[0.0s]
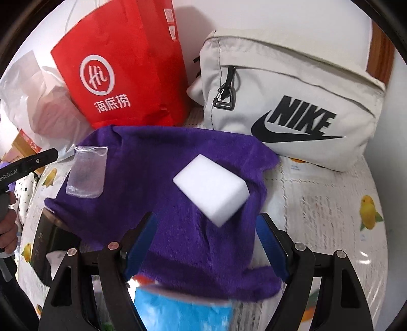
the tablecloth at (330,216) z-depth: 166mm
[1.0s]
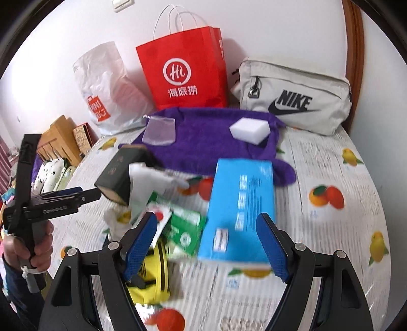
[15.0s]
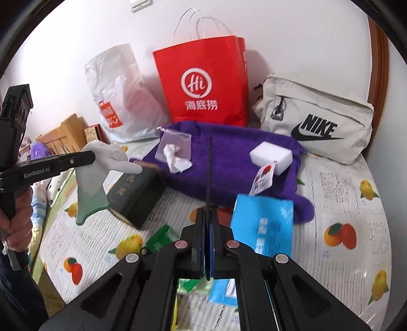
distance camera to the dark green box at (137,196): 252mm
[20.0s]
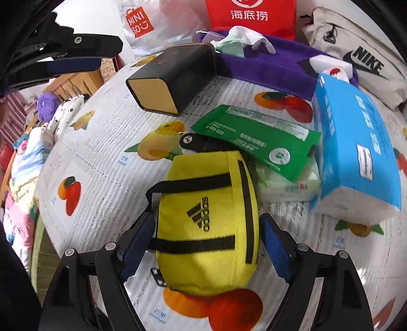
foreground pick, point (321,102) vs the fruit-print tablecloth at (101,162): Point (321,102)
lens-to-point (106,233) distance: 133mm
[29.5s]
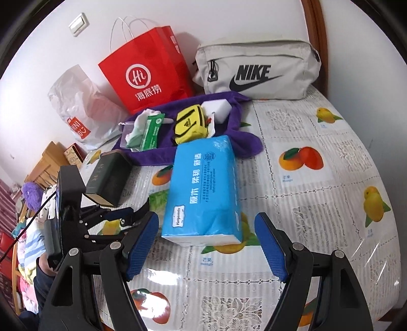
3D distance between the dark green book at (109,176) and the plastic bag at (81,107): 297mm
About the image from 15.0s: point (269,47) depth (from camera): 323mm
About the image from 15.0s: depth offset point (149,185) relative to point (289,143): -63mm
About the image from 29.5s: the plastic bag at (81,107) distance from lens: 347mm
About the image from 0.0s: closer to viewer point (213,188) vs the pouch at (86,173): Point (213,188)
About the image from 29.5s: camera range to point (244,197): 228mm
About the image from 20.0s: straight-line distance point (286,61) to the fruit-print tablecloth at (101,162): 374mm
